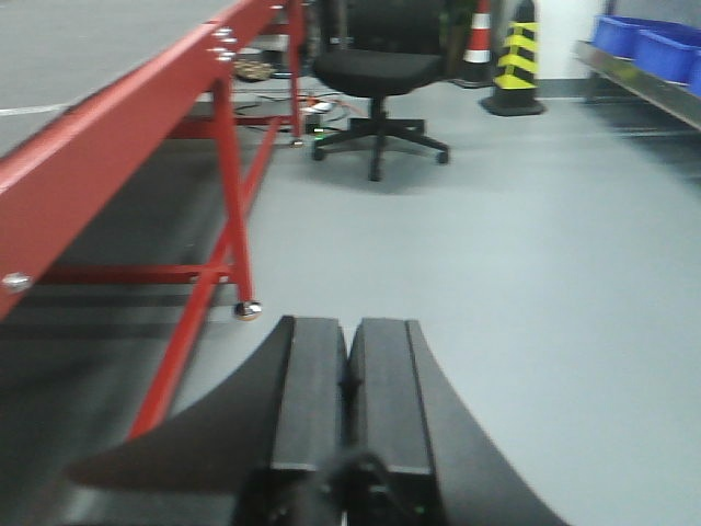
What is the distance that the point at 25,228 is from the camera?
1.579 feet

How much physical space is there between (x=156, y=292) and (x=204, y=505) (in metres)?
1.681

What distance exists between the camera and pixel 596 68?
108.85 inches

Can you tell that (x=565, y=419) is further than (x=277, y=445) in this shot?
Yes

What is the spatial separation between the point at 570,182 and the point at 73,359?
192.4 centimetres

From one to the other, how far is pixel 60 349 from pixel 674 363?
1568 mm

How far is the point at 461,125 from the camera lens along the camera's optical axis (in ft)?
9.528

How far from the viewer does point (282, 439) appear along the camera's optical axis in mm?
84

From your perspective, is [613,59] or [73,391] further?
[613,59]

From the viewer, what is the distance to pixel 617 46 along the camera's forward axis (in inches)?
103.39

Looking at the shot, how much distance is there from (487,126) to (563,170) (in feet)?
2.069

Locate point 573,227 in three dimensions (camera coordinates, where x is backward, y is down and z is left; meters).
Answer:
(-1.928, -0.035, -0.834)

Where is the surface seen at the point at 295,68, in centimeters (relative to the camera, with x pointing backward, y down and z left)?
(-250.0, -78.0, 19.9)

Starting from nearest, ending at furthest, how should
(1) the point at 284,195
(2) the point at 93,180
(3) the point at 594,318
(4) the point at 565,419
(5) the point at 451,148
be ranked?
(2) the point at 93,180 < (4) the point at 565,419 < (3) the point at 594,318 < (1) the point at 284,195 < (5) the point at 451,148

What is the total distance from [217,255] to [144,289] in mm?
297

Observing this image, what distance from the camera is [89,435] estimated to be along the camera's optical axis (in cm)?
119.4

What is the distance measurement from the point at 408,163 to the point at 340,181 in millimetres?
359

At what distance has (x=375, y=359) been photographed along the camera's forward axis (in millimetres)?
108

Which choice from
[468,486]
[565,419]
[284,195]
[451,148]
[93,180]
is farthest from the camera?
[451,148]

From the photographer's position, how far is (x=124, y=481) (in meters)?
0.066

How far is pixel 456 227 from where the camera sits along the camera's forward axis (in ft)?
6.378

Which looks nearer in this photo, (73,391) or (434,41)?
(73,391)

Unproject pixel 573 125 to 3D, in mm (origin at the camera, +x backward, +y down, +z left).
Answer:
(-2843, -585, -1227)
